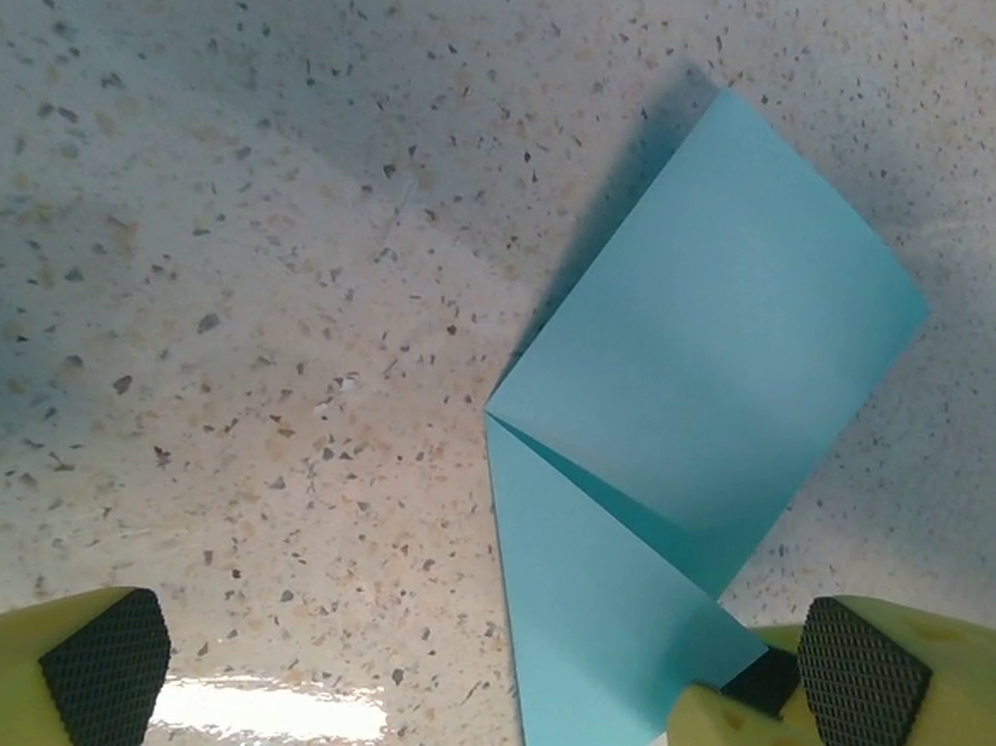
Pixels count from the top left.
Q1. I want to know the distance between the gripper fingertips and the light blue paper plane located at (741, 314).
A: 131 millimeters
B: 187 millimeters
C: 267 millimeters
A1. A

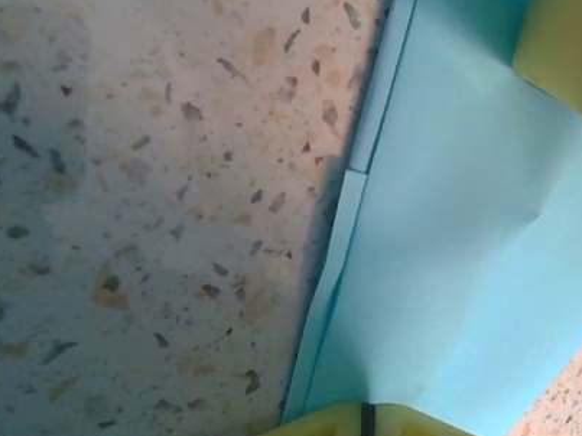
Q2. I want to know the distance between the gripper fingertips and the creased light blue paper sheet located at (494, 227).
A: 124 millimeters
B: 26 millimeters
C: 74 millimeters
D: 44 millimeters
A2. D

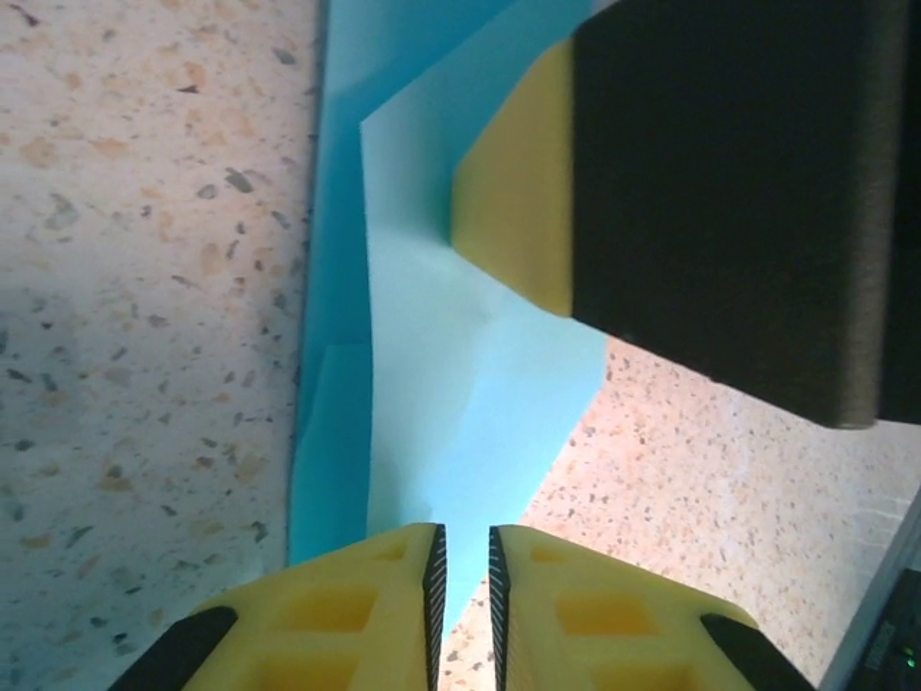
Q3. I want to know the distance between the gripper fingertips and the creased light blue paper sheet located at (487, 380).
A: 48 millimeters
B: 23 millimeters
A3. A

